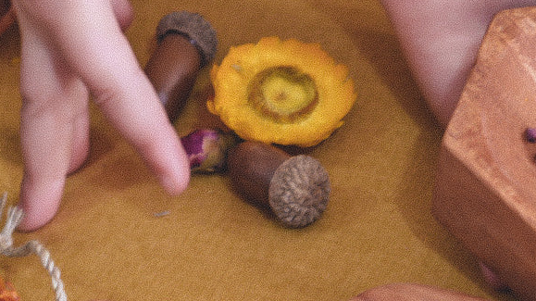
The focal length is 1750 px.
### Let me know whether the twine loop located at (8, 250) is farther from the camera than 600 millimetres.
No.

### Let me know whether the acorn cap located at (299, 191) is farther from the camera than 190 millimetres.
Yes.

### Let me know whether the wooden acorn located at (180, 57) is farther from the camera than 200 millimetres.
Yes.

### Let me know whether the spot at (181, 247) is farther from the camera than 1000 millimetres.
No.

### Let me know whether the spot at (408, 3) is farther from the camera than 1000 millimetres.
No.

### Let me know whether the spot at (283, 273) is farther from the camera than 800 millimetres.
No.

